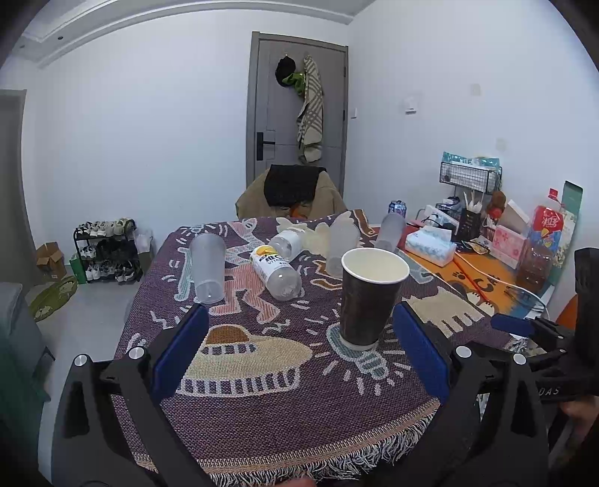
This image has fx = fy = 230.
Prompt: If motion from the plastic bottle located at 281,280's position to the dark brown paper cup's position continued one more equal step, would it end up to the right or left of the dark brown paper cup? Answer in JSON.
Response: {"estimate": "right"}

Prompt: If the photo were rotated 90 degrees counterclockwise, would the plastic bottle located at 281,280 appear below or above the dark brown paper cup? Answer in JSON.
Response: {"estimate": "below"}

